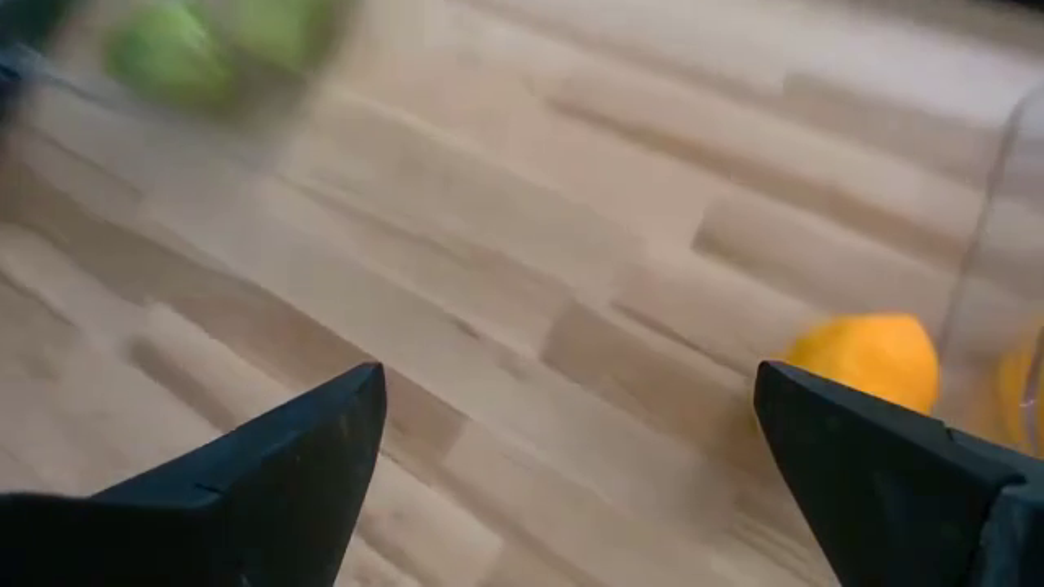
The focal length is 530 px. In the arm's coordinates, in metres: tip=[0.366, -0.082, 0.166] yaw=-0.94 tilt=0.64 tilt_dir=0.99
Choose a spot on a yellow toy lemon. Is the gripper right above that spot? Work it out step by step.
Yellow toy lemon: at (868, 351)
Going straight down, the gripper lands at: (639, 407)
Gap right in the image ≈ 0.096 m
Gap up in the image ≈ 0.021 m
Image right, in the arm's axes = (cos(yaw), sin(yaw)) = (cos(-0.94), sin(-0.94)) = (0.590, -0.808)
Image up, in the arm's axes = (-sin(yaw), cos(yaw)) = (0.808, 0.590)
Move = gap right * image right + gap up * image up = 0.096 * (0.590, -0.808) + 0.021 * (0.808, 0.590) = (0.074, -0.065) m
Target = tip + move = (0.366, -0.082) + (0.074, -0.065) = (0.440, -0.147) m
Distance to move = sqrt(0.074^2 + (-0.065)^2) = 0.098 m
Lined up (within 0.02 m)? 0.098 >= 0.02, so no
